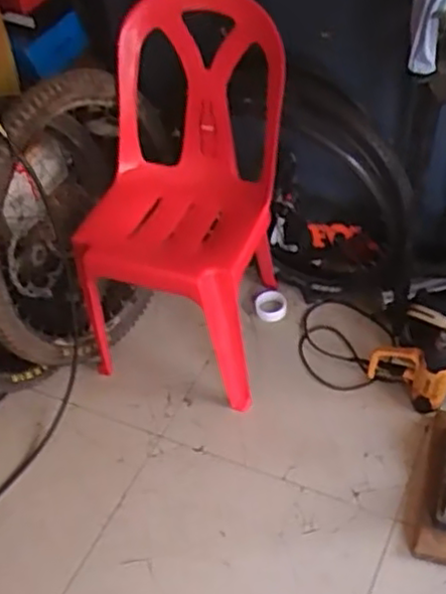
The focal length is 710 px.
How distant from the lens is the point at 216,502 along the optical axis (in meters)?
1.57

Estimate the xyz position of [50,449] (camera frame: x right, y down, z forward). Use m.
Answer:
(-0.406, 0.363, 1.682)

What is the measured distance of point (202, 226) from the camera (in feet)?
5.42

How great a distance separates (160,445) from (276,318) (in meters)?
0.47

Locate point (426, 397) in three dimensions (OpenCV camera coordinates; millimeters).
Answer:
(469, 231, 1598)

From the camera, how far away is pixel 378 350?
5.588ft

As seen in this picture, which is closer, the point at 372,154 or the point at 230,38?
the point at 230,38

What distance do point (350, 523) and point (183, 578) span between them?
38.0 centimetres

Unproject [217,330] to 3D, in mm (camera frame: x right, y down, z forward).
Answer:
(-10, 77, 1575)

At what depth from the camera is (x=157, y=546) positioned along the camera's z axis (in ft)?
4.95

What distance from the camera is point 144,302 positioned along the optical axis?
6.226 ft

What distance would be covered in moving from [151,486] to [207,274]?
1.691 ft

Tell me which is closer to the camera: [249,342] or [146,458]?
[146,458]

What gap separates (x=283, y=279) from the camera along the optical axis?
1966 millimetres

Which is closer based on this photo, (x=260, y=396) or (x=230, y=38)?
(x=230, y=38)

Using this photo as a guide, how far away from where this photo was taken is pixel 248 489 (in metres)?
1.58

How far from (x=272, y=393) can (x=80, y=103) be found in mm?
797

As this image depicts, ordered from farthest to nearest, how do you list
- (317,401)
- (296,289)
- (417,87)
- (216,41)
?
(296,289) → (317,401) → (216,41) → (417,87)

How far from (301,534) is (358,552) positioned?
131 mm

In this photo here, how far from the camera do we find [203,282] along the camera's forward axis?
4.881ft

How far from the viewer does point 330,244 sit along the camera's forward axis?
1.95m

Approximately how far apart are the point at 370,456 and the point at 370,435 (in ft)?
0.20

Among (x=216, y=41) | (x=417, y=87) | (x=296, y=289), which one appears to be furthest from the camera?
(x=296, y=289)
